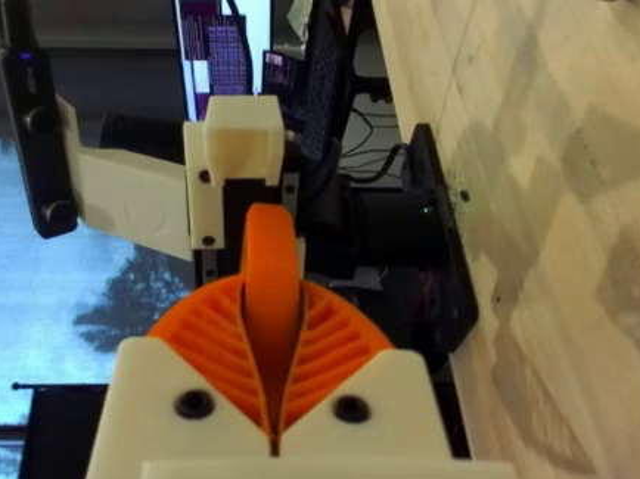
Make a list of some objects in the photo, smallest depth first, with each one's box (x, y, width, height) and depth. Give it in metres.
- black keyboard: [302, 12, 40, 150], 0.980 m
- computer monitor: [173, 0, 100, 121], 1.826 m
- computer monitor: [261, 52, 47, 82], 1.887 m

